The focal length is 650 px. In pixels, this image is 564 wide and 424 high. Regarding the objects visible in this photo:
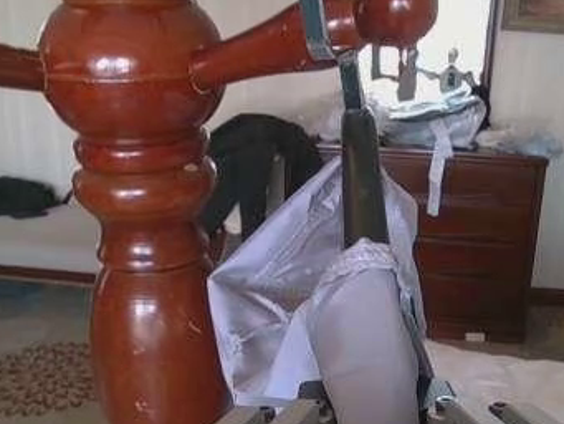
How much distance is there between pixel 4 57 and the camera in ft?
0.97

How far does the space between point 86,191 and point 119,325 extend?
0.07 meters

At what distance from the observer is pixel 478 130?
9.778ft

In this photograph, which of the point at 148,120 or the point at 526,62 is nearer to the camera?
the point at 148,120

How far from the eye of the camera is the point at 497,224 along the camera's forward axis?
114.60 inches

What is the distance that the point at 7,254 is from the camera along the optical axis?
3138mm

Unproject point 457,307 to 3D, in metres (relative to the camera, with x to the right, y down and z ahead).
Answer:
(0.840, 0.456, 3.049)

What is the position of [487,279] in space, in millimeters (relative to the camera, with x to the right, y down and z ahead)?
(965, 315, 2986)

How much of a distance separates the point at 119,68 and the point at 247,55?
0.192 ft

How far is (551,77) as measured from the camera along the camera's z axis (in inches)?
124.52

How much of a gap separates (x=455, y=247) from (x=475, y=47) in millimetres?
995

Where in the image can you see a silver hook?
[358,154]

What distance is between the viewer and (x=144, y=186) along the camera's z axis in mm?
324

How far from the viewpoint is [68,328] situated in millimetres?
3113

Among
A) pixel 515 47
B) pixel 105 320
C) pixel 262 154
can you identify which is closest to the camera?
pixel 105 320

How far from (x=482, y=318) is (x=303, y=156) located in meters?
1.15

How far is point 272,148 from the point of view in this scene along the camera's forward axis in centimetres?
273.3

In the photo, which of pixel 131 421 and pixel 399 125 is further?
pixel 399 125
